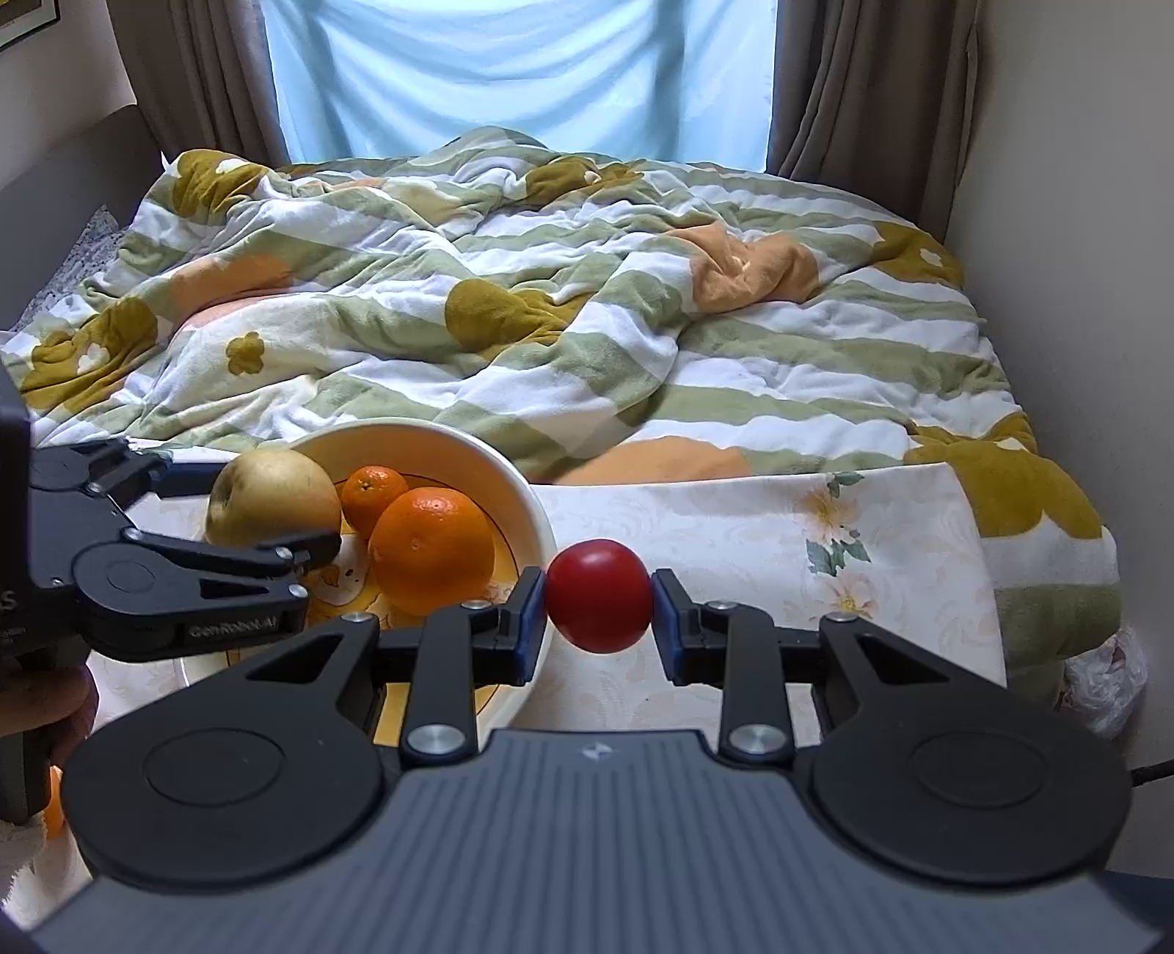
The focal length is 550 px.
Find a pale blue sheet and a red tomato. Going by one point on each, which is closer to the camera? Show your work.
Pale blue sheet: pixel (513, 66), depth ≈ 107.2 cm
Red tomato: pixel (599, 595), depth ≈ 12.7 cm
Compare the depths: 12.7 < 107.2
Closer to the camera: red tomato
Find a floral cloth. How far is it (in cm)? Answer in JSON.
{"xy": [843, 543], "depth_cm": 26.4}
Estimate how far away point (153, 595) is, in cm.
11.4
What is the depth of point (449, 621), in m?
0.09
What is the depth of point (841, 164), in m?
1.01
